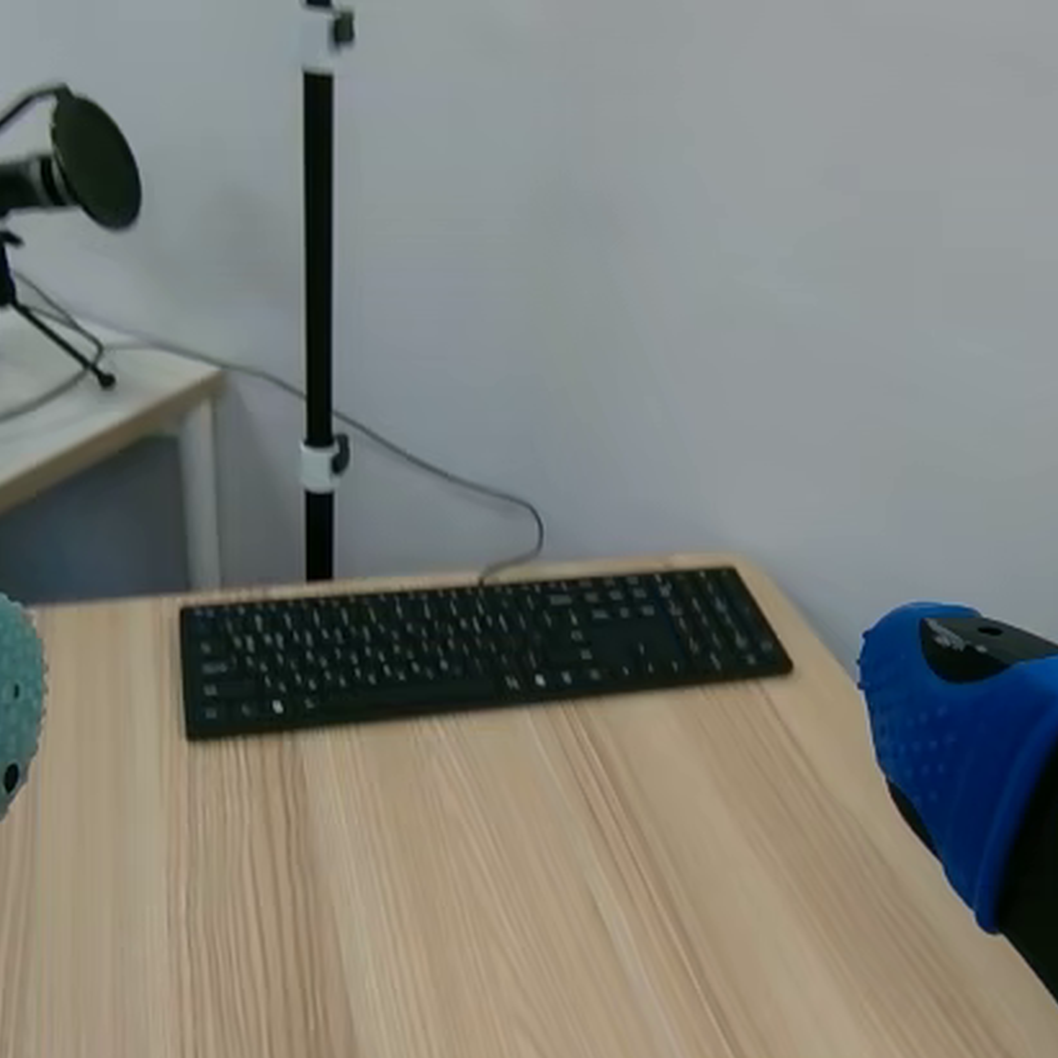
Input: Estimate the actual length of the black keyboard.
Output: 16.0 inches
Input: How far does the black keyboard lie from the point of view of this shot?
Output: 26.9 inches
